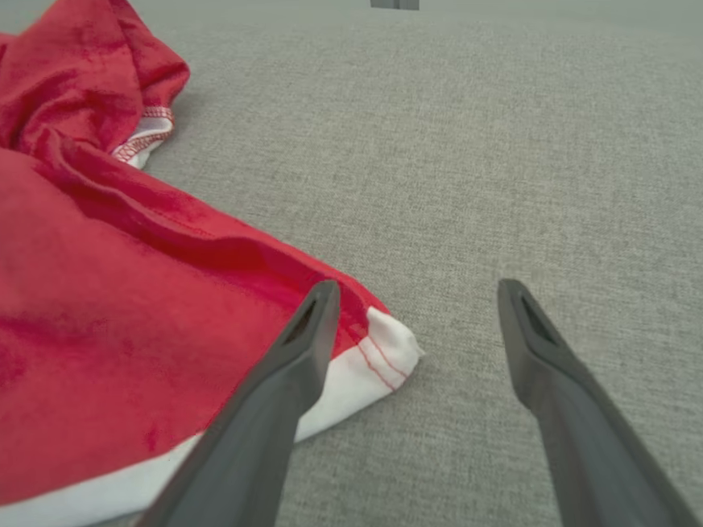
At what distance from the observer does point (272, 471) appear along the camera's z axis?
67 mm

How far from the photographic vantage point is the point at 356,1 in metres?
0.59

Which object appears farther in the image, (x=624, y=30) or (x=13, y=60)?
(x=624, y=30)

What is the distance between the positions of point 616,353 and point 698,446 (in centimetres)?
3.2

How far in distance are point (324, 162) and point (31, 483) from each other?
0.15 metres

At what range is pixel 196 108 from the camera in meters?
0.23

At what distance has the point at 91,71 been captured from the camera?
7.25 inches

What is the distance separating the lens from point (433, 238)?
0.15m

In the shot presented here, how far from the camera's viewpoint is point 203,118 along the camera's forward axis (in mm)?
217

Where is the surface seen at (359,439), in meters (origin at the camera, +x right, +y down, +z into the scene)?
(0.003, 0.051, 0.116)

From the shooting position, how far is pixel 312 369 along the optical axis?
0.273ft

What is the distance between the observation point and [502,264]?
14.1 cm

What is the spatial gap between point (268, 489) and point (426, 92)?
20.4cm

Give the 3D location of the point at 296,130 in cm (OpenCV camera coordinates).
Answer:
(-2.6, -6.6, 20.2)

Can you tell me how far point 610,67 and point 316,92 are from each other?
177 mm

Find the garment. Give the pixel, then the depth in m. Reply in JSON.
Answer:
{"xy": [47, 310], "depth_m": 0.127}

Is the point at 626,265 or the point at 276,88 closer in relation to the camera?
the point at 626,265

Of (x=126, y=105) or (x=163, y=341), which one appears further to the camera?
(x=126, y=105)
